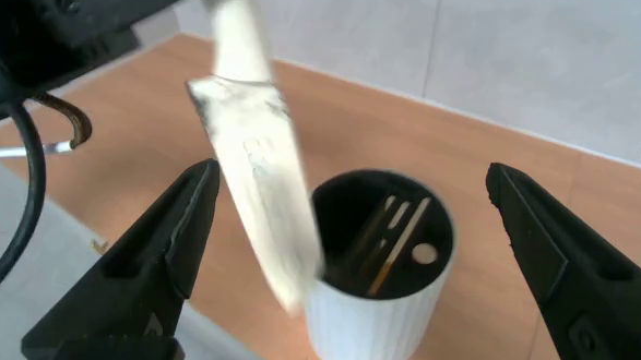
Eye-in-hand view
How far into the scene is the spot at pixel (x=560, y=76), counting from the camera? about 53.0 centimetres
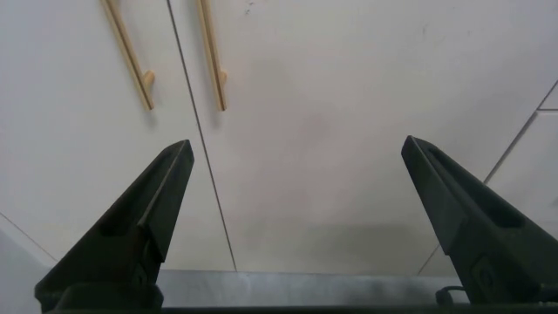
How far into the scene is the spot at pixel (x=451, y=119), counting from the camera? about 30.2 centimetres
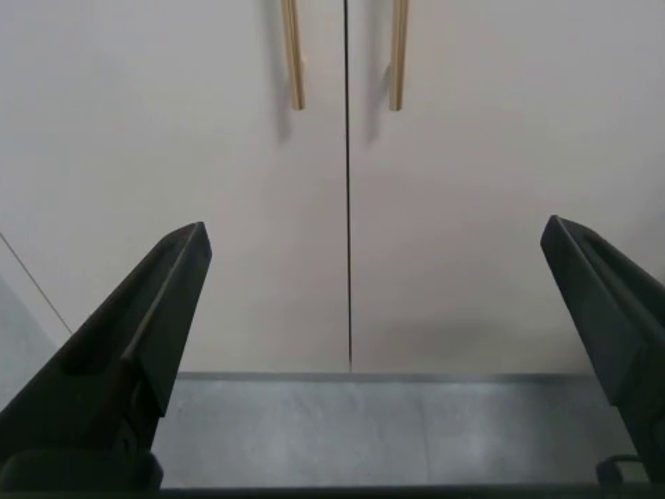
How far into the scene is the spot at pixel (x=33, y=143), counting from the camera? about 39.3 centimetres
